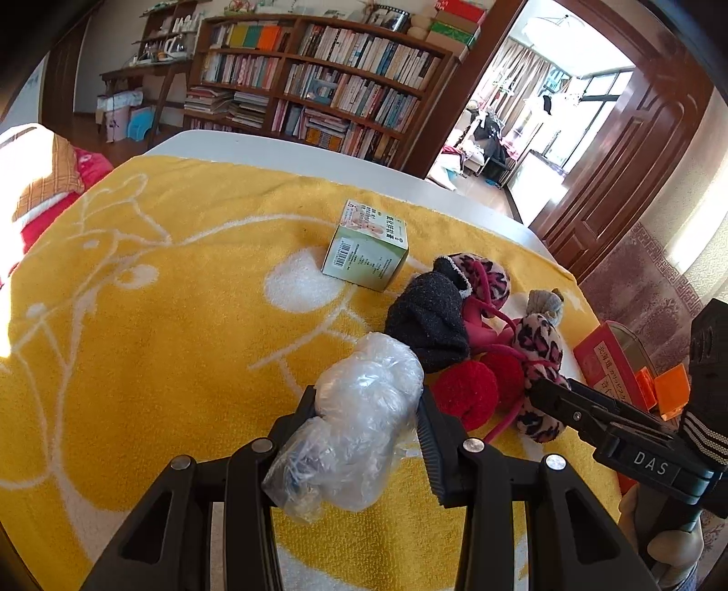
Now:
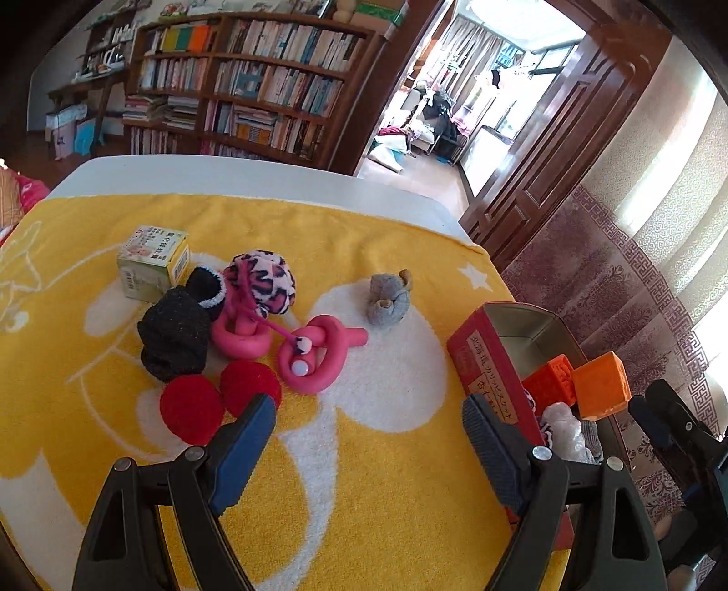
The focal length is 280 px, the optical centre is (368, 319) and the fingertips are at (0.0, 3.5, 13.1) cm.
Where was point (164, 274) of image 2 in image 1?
[399, 257]
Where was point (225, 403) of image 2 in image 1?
[499, 390]
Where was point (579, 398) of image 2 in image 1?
[660, 399]
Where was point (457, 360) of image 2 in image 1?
[584, 365]
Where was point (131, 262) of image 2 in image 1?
[361, 235]
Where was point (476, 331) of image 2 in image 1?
[602, 342]
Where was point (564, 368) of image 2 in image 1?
[648, 376]
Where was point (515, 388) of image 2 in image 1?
[633, 384]
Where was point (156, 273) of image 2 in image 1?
[389, 254]
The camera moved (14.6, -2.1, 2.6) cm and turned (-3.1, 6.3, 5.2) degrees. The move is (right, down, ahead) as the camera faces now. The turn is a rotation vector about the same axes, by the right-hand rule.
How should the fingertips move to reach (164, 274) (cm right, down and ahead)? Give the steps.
Same point in image 1: (399, 257)
Lens distortion: too large to triangulate
Estimated depth ≈ 16.3 cm
Right of the camera ≈ -14.9 cm
Down from the camera ≈ -3.3 cm
From the fingertips = (right, down, depth) - fingertips = (-14.9, -3.3, 16.3) - (0.0, 3.5, 13.1) = (-14.9, -6.8, 3.2) cm
Between the fingers? no
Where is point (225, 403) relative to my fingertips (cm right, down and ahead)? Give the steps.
Same point in image 1: (499, 390)
Lens distortion: too large to triangulate
Estimated depth ≈ 13.9 cm
Right of the camera ≈ -8.1 cm
Down from the camera ≈ 4.7 cm
From the fingertips = (right, down, depth) - fingertips = (-8.1, 4.7, 13.9) - (0.0, 3.5, 13.1) = (-8.1, 1.2, 0.8) cm
Between the fingers? no
